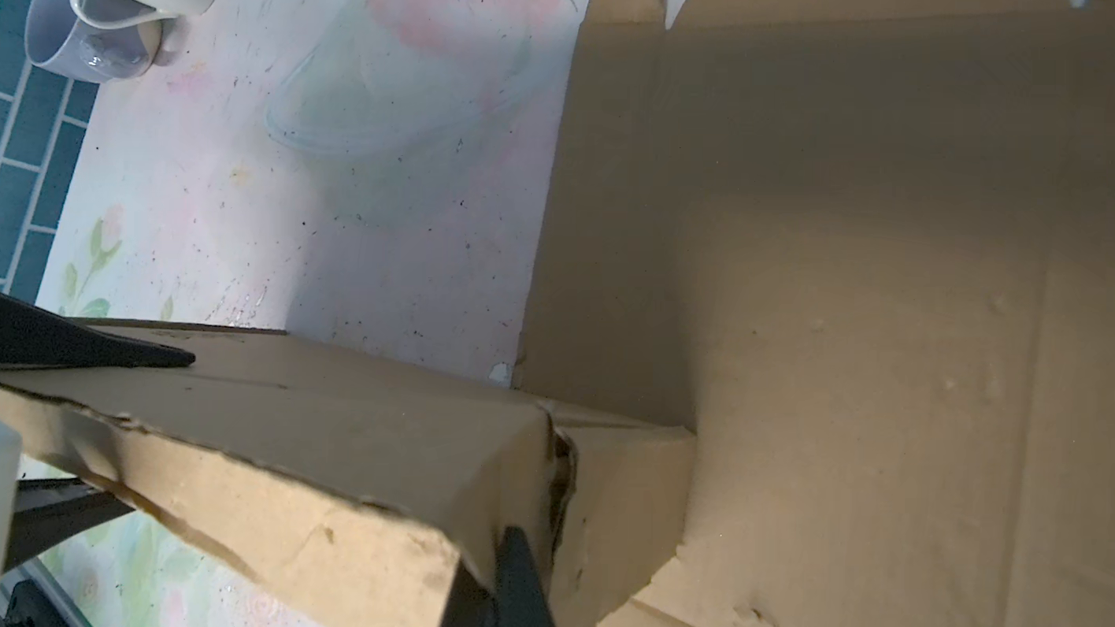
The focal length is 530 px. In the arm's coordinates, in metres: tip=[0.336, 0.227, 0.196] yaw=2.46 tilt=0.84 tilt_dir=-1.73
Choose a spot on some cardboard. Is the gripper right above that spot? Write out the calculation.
Cardboard: pixel (888, 235)
Going straight down, the gripper lands at: (539, 526)
Error right in the picture ≈ 0.095 m
Error up in the picture ≈ 0.086 m
Picture right, in the arm's axes = (cos(yaw), sin(yaw)) = (cos(2.46), sin(2.46)) = (-0.777, 0.630)
Picture up, in the arm's axes = (-sin(yaw), cos(yaw)) = (-0.630, -0.777)
Move = error right · picture right + error up · picture up = 0.095 · (-0.777, 0.630) + 0.086 · (-0.630, -0.777) = (-0.128, -0.007) m
Goal = tip + move = (0.336, 0.227) + (-0.128, -0.007) = (0.208, 0.220) m
Length of the move = √((-0.128)² + (-0.007)²) = 0.128 m
Lined up (within 0.02 m)? 0.128 ≥ 0.02, so no
